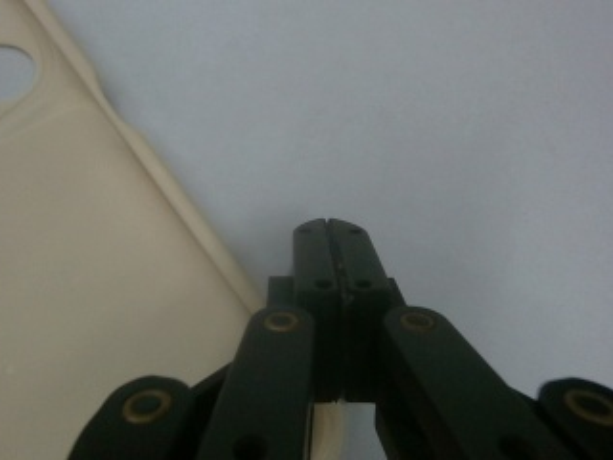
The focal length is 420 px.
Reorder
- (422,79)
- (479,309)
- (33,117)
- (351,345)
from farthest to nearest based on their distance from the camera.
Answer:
(422,79), (479,309), (33,117), (351,345)

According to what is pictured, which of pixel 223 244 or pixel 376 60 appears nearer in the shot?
pixel 223 244

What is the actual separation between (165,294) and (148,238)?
0.042 feet

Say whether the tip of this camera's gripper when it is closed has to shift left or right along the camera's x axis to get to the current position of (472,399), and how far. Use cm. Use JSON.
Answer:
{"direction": "right", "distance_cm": 1.7}

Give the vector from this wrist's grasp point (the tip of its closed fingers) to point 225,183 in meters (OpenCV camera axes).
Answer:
(-0.027, -0.021, 0.002)

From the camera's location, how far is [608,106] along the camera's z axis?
16.8cm

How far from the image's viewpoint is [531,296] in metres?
0.134

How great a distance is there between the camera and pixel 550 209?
0.146m

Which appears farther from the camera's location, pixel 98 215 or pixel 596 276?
pixel 596 276

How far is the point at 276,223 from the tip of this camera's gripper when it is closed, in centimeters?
1.6

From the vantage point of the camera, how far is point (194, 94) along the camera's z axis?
0.398ft

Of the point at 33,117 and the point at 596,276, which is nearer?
the point at 33,117

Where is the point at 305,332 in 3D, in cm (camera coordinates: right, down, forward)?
(0.0, 1.6, 6.5)

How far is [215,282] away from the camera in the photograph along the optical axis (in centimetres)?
9.1

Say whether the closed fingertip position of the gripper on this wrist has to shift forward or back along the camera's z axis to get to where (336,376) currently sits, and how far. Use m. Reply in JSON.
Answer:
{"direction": "back", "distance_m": 0.038}

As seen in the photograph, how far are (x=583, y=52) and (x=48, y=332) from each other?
0.210 m

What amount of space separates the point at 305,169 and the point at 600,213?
0.109 meters

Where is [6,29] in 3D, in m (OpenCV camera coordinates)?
(-0.085, -0.056, 0.112)

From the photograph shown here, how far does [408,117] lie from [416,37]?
0.036m

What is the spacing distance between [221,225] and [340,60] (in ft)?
0.233

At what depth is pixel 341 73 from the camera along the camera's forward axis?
0.452 feet

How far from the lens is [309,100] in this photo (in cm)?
13.1

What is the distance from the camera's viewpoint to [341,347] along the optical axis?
7.6cm

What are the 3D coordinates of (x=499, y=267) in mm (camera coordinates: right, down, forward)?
(60, 12, 134)

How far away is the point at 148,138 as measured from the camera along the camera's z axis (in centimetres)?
11.3

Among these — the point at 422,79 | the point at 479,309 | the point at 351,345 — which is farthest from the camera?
the point at 422,79

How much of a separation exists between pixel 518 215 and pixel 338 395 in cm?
9.8
